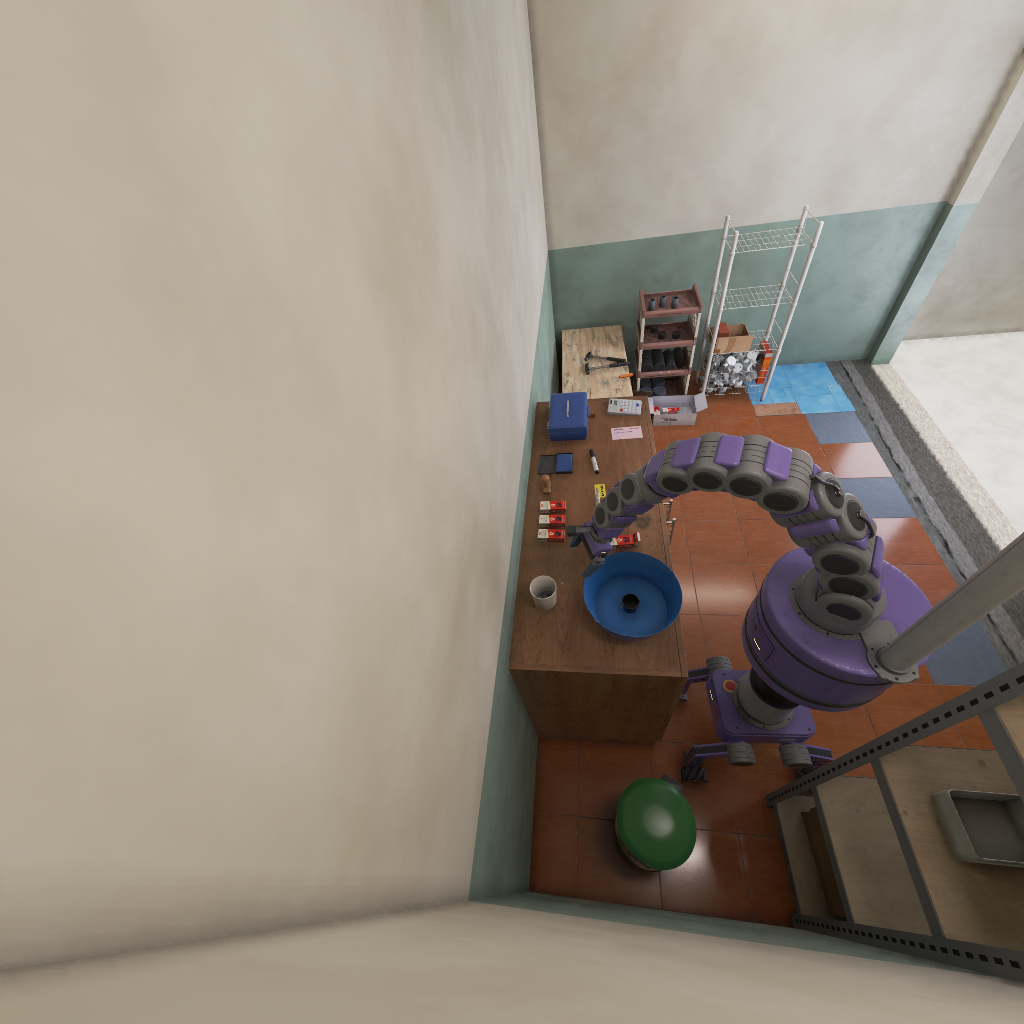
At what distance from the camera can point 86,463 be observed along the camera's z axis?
0.783 ft

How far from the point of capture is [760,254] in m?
2.814

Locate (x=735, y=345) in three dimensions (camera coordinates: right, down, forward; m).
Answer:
(1.441, -1.073, 2.873)

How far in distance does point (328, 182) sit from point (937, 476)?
3348 mm

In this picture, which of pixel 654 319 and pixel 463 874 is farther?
pixel 654 319

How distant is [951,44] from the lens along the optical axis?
2.065m

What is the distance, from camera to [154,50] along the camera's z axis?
281 mm

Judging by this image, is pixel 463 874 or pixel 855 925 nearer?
pixel 463 874

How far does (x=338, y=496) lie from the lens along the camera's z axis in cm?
47.4

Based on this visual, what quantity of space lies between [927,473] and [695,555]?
4.790 ft

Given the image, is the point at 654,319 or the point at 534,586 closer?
the point at 534,586

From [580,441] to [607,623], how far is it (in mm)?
853

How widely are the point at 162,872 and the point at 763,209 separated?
3531 mm

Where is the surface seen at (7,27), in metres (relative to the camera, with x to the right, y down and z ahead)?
(-0.237, -0.228, 0.209)

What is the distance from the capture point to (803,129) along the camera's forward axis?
2342 millimetres

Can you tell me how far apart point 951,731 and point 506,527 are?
2002mm

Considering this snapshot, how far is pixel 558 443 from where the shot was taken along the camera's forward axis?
1.952m

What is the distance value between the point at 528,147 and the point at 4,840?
262.2cm

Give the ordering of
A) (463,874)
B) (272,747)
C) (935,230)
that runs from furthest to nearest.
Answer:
1. (935,230)
2. (463,874)
3. (272,747)

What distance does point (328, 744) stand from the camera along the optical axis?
448 millimetres

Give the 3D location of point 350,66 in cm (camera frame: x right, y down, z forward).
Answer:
(-18.6, -51.4, 51.4)

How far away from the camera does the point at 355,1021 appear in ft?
0.638

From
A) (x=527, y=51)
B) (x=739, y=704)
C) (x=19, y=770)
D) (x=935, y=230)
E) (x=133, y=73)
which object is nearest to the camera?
(x=19, y=770)
